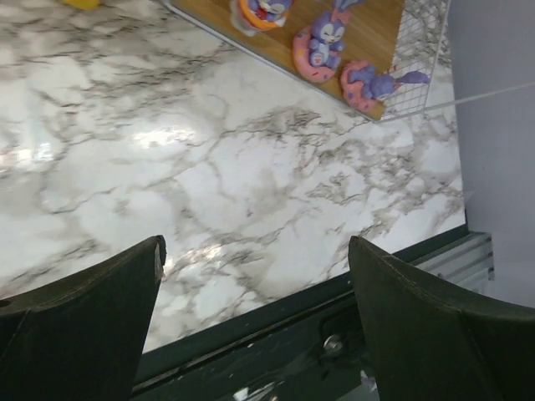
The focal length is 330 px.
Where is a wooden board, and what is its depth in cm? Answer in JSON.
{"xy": [370, 37], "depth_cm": 43.1}
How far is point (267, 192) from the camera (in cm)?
37.4
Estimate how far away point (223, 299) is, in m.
0.351
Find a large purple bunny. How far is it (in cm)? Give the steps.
Position in the image: (328, 29)
Opposite edges: (312, 23), (342, 34)
Size in pixels = sqrt((342 - 312)^2 + (34 - 23)^2) = 32 px
Actual size: about 3.4 cm
Depth = focal length * actual size / size in pixels = 330 * 3.4 / 32 = 35.1 cm
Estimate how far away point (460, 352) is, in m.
0.064
